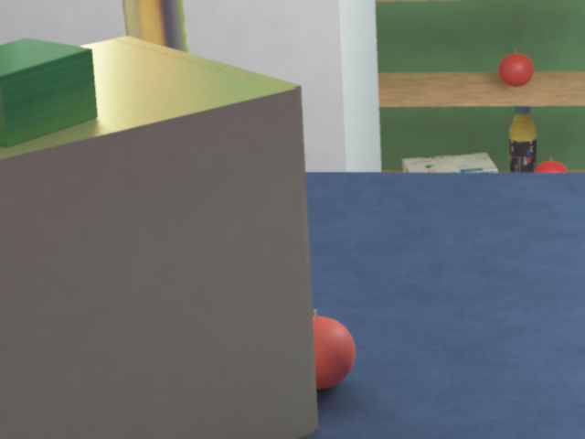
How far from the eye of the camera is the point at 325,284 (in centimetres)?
221.8

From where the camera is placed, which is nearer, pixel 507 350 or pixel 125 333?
pixel 125 333

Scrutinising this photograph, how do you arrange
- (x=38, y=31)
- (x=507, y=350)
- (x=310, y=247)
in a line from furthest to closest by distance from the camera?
(x=38, y=31) > (x=310, y=247) > (x=507, y=350)

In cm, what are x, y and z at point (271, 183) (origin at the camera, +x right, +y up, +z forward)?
(-1.7, 3.1, 176.3)

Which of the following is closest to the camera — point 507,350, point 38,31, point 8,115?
point 8,115

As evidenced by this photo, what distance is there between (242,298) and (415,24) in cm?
263.7

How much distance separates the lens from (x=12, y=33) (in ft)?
10.807

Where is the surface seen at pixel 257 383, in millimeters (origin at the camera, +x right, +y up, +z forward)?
(-31, -142, 1802)

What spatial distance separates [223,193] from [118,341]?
15.2 centimetres

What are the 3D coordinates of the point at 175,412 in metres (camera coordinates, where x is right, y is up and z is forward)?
(-0.099, -0.163, 1.754)

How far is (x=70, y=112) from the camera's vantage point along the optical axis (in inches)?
65.79

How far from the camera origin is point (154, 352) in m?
1.727

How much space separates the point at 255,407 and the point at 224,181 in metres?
0.211

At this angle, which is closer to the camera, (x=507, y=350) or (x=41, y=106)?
(x=41, y=106)

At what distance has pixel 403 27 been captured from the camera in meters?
4.354

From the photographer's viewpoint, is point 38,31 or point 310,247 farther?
point 38,31

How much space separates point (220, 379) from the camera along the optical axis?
1776 mm

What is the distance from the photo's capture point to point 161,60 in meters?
1.873

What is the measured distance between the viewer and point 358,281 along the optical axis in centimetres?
222.4

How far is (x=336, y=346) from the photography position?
1.919m

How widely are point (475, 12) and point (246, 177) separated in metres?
2.638

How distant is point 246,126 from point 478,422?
35.3cm

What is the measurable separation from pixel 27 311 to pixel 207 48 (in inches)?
64.72
